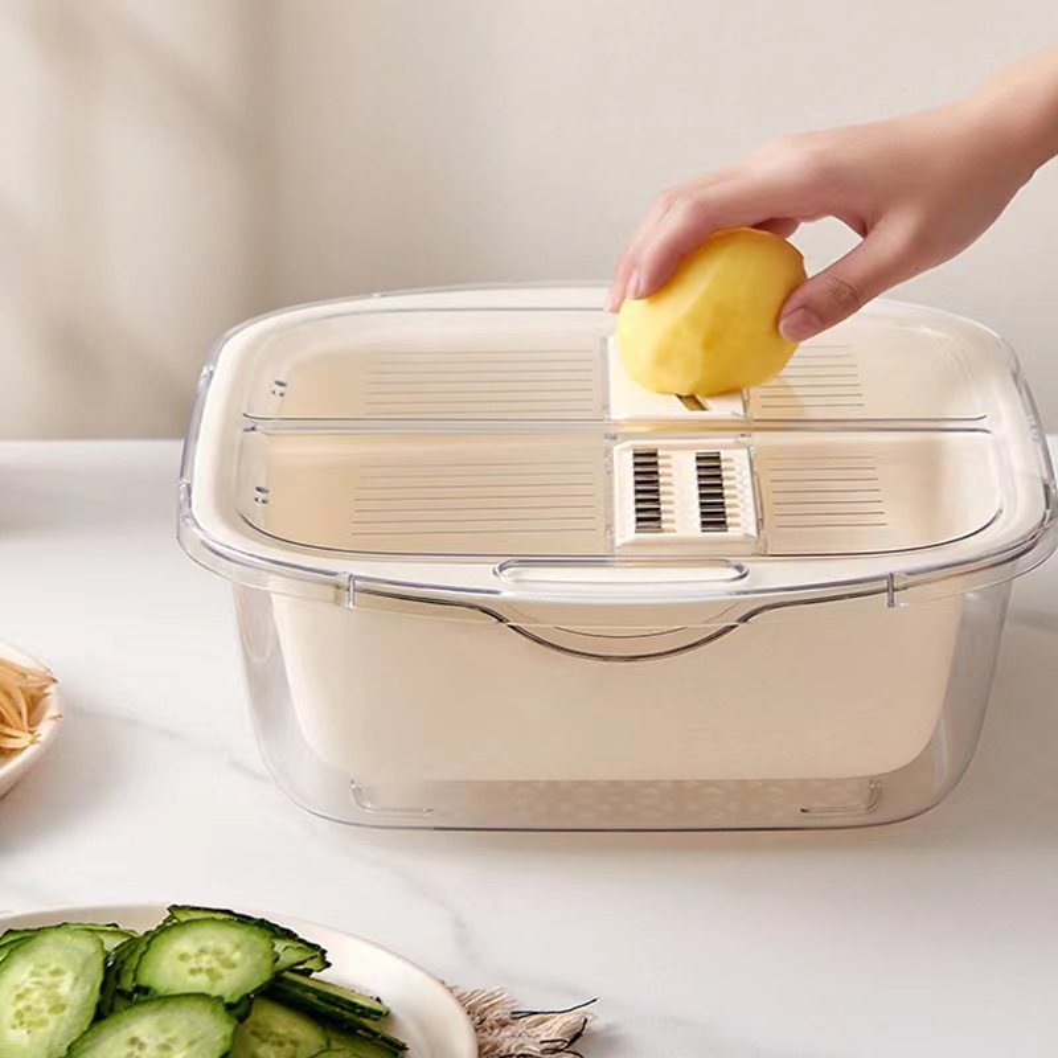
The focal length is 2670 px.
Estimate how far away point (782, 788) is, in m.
0.89
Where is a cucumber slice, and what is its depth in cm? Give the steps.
Pixel: (279, 935)
Edges: (176, 903), (329, 963)
Size in pixels = √((329 - 176)² + (963 - 903)²) = 164 px
Physical size ≈ 4.6 cm
Depth = focal length · physical size / size in pixels = 2670 · 4.6 / 164 = 74.9 cm
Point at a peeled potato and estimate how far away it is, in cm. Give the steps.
Pixel: (714, 318)
Edges: (636, 381), (798, 250)
Size in pixels = √((798 - 636)² + (381 - 250)²) = 208 px
Physical size ≈ 7.1 cm
Depth = focal length · physical size / size in pixels = 2670 · 7.1 / 208 = 91.1 cm
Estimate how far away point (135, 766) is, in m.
0.92
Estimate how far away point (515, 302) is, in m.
1.03
